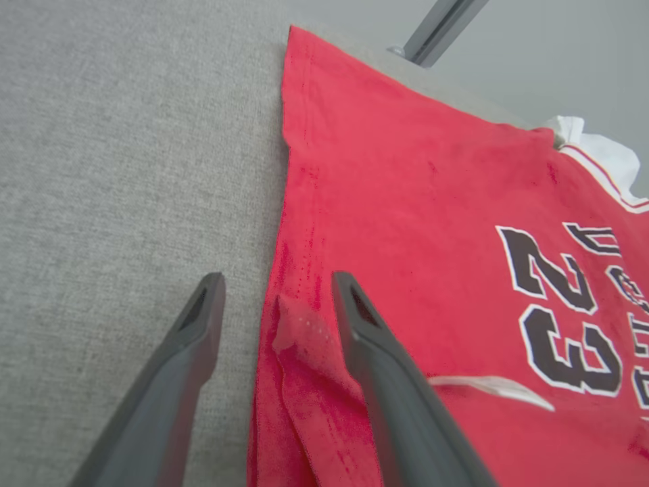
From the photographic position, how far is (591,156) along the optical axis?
0.313 meters

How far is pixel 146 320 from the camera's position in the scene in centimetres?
10.4

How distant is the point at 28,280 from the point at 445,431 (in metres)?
0.123

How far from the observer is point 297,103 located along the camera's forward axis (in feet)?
0.598

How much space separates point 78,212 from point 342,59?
18.4 centimetres

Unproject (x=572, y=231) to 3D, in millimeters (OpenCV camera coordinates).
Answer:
(178, -8, 252)

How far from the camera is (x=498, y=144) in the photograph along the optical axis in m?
0.240

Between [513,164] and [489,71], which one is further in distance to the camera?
[489,71]

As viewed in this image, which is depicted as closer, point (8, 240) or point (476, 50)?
point (8, 240)

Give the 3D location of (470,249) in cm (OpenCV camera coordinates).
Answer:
(8.1, 0.4, 19.2)

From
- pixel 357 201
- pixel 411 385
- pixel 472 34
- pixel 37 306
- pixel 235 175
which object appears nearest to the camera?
pixel 411 385

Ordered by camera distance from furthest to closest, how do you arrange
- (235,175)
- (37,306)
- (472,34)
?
(472,34) > (235,175) > (37,306)

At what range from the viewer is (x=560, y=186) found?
0.873 ft

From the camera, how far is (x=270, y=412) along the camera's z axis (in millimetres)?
104

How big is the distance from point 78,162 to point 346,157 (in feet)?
0.420

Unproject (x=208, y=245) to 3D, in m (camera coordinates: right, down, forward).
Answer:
(-0.045, 0.001, 0.126)

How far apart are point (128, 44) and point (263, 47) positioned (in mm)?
81

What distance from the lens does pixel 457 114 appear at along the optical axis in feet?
0.846

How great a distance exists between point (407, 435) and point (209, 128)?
0.481 feet

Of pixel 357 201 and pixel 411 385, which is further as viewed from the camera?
pixel 357 201

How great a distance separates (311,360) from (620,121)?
0.903 metres

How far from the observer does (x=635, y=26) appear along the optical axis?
1.832 ft

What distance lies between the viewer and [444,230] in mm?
194
